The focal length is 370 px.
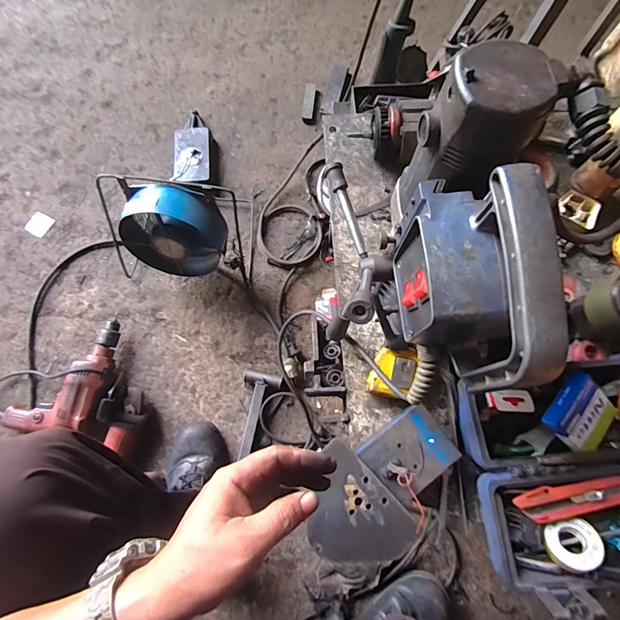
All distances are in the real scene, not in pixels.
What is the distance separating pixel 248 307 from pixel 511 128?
27.33 inches

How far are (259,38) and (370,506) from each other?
1278mm

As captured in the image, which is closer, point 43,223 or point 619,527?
point 619,527

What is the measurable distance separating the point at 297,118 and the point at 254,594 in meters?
1.138

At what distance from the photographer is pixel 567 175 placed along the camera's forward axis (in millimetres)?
623

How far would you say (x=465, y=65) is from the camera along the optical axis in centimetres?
26.6

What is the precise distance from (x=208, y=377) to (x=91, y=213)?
0.532m

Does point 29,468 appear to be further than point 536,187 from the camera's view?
Yes

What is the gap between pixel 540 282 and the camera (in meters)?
0.242

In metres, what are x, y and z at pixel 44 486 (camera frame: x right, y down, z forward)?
(-0.225, 0.150, 0.313)

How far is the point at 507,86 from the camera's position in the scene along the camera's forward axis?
10.31 inches

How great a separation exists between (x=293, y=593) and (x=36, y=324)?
0.806 metres

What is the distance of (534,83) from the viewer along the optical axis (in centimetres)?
26.3

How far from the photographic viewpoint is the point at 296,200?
0.965m

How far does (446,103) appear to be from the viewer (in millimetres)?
286

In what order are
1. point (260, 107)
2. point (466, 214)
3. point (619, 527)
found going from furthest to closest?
point (260, 107) > point (619, 527) > point (466, 214)

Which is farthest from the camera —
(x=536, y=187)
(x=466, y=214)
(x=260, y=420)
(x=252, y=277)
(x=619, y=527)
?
(x=252, y=277)

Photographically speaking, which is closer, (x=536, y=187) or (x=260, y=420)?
(x=536, y=187)

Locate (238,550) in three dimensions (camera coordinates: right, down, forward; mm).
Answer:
(-48, 163, 250)

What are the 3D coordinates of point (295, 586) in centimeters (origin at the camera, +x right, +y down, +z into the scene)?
(-2.9, 52.8, 70.5)

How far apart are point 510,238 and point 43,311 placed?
0.991 metres

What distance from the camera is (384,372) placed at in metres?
0.502

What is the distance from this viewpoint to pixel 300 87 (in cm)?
106.3
